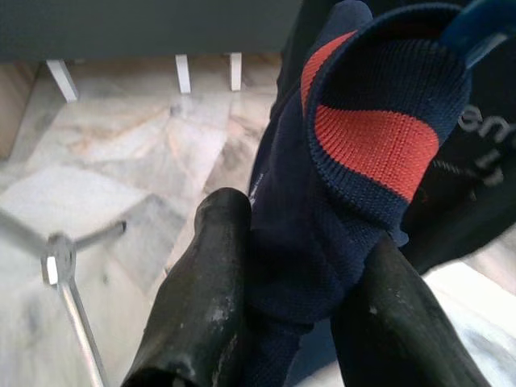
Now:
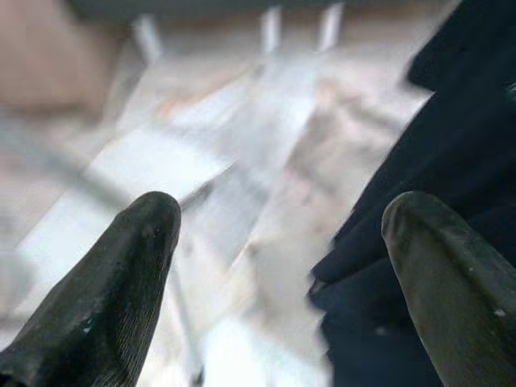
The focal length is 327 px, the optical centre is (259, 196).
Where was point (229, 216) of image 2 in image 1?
[148, 242]
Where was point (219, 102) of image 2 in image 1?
[136, 138]
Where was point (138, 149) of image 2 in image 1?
[50, 185]
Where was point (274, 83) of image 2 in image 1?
[188, 120]
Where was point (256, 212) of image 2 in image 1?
[175, 236]
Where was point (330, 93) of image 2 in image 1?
[240, 128]
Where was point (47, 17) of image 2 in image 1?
out of view
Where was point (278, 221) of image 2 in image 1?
hidden
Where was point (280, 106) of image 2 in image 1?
[194, 140]
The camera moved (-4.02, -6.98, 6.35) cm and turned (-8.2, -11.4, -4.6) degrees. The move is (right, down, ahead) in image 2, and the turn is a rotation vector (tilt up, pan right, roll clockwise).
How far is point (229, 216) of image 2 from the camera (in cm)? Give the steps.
Same point in image 1: (148, 242)
Lens distortion: small
Without the rotation = (148, 242) rotated by (8.2, 11.4, 4.6) degrees = (216, 188)
Parallax in y = 188 - 216 = -28 px
Pixels from centre = 188 - 196 = -8 px
Depth = (focal length * move down - pixels from centre * move ahead) / parallax = (327 * (-6.98) - (-8) * 6.35) / (-28) = (-2282.46 - (-50.8)) / (-28) = -2231.66 / (-28) = 79.7 cm
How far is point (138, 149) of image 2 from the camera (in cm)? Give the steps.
Same point in image 1: (50, 185)
Lens distortion: small
Without the rotation = (50, 185) rotated by (8.2, 11.4, 4.6) degrees = (133, 128)
Parallax in y = 128 - 149 = -21 px
Pixels from centre = 128 - 196 = -68 px
Depth = (focal length * move down - pixels from centre * move ahead) / parallax = (327 * (-6.98) - (-68) * 6.35) / (-21) = (-2282.46 - (-431.8)) / (-21) = -1850.66 / (-21) = 88.1 cm
